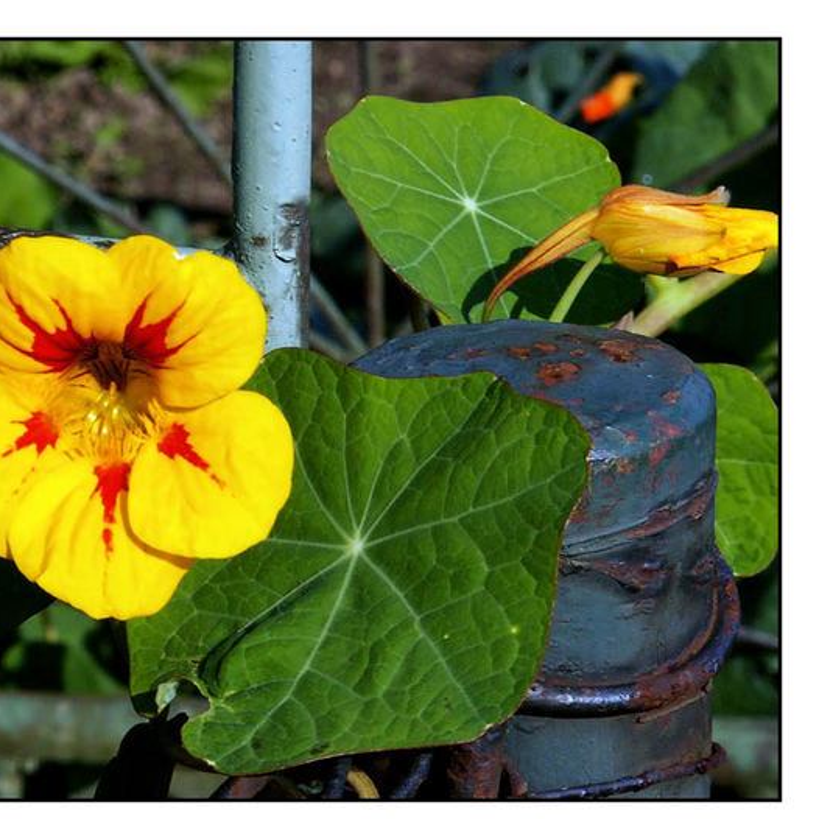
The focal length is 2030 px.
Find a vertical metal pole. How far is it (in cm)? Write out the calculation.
Position in the image: (274, 178)
Endpoints: (271, 41), (277, 346)
Apparent size = √((277 − 271)² + (346 − 41)²) = 305 px
Actual size ≈ 5.5 cm
Depth = focal length × actual size ÷ apparent size = 2030 × 5.5 ÷ 305 = 36.6 cm
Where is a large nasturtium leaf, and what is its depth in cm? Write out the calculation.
Position in the image: (374, 572)
Endpoints: (196, 752), (545, 404)
Apparent size = √((545 − 196)² + (752 − 404)²) = 493 px
Actual size ≈ 8.1 cm
Depth = focal length × actual size ÷ apparent size = 2030 × 8.1 ÷ 493 = 33.4 cm
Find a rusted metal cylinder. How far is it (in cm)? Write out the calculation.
Position in the image: (612, 559)
Endpoints: (575, 326), (654, 793)
Apparent size = √((654 − 575)² + (793 − 326)²) = 474 px
Actual size ≈ 8.2 cm
Depth = focal length × actual size ÷ apparent size = 2030 × 8.2 ÷ 474 = 35.1 cm
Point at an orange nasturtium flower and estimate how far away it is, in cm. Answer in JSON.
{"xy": [101, 421], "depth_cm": 35.1}
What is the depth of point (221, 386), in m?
0.33
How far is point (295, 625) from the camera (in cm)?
33.7
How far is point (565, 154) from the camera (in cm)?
42.9
